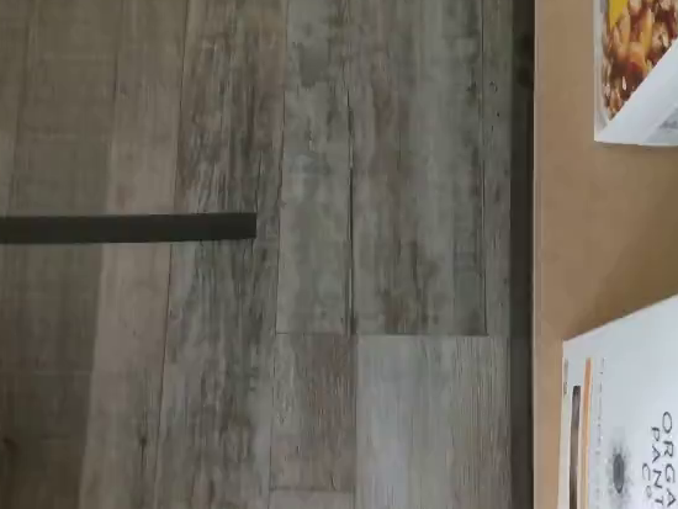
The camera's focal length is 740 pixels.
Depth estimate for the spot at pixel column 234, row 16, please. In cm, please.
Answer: 52.2cm.
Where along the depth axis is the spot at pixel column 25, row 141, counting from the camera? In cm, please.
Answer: 51.1cm.
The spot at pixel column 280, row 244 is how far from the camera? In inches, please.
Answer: 19.1in.
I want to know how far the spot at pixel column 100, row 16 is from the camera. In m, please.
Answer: 0.526m.
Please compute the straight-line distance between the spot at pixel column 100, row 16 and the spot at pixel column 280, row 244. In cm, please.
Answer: 20.5cm.
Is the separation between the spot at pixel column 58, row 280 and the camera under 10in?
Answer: No.
